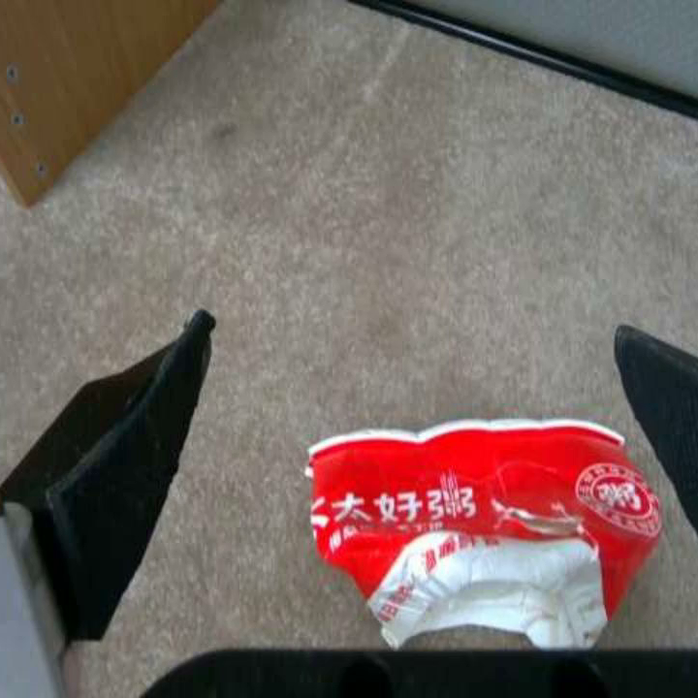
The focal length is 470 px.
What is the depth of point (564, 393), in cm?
27.2
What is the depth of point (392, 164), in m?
0.363
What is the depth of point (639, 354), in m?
0.109
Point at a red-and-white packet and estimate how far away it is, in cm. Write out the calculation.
Position in the image: (510, 524)
Edge pixels: (314, 533), (658, 533)
Size in pixels = 658 - 314 = 344 px
Real size: about 14.2 cm
Depth = focal length * real size / size in pixels = 470 * 14.2 / 344 = 19.4 cm
